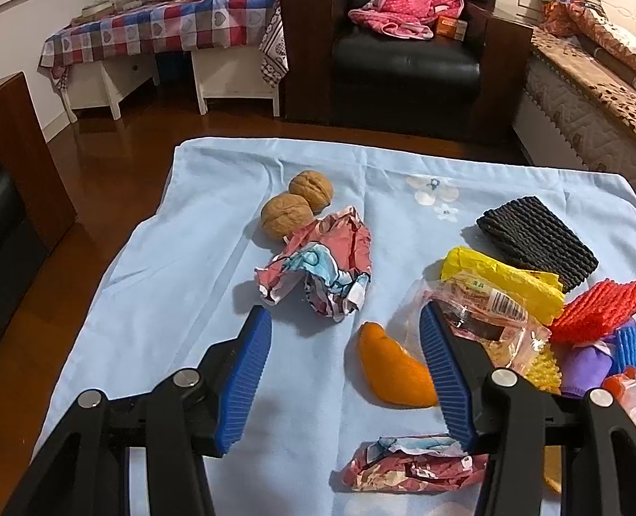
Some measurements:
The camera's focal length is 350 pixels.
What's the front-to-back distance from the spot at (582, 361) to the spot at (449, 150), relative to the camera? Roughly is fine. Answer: The spot at (449, 150) is farther by 1041 mm.
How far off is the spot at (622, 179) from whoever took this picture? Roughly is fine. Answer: 278 mm or so.
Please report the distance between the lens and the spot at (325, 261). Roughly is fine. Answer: It's roughly 191 mm from the lens.
